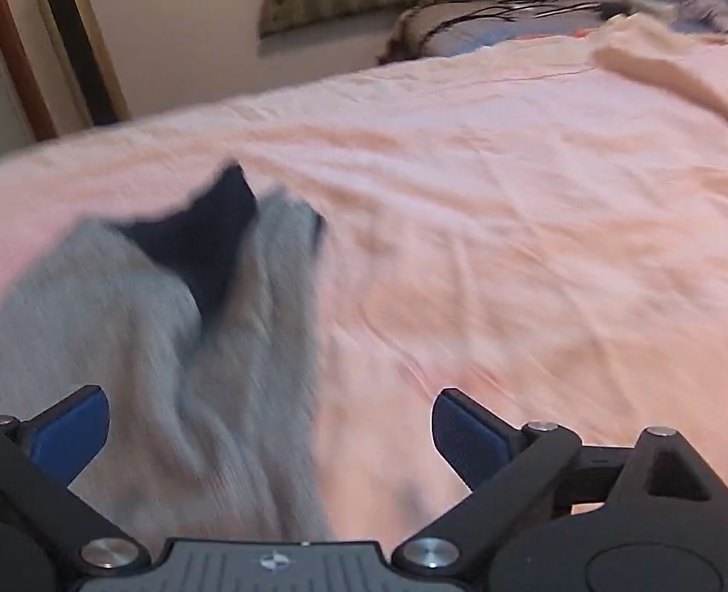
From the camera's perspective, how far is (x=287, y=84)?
1420 mm

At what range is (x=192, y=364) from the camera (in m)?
0.22

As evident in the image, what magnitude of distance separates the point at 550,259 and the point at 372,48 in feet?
4.19

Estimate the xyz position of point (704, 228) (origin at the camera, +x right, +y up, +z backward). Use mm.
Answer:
(196, 35, -266)

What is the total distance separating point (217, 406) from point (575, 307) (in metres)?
0.16

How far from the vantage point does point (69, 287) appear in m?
0.28

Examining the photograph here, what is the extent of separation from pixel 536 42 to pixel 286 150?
41.0 cm

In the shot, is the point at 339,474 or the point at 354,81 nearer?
the point at 339,474

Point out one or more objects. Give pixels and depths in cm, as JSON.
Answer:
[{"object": "sock", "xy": [163, 347], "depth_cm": 20.8}]

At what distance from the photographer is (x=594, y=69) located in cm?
52.3

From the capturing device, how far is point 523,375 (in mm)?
216

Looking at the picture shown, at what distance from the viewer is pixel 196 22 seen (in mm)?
1293

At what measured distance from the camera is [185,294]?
23.4 cm

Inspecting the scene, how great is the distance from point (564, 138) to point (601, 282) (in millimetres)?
185

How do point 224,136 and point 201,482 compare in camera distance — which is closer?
point 201,482

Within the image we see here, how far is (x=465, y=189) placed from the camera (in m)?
0.35

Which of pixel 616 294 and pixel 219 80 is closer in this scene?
pixel 616 294

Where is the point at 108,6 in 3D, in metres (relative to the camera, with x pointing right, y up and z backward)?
(-0.683, 0.803, -1.232)
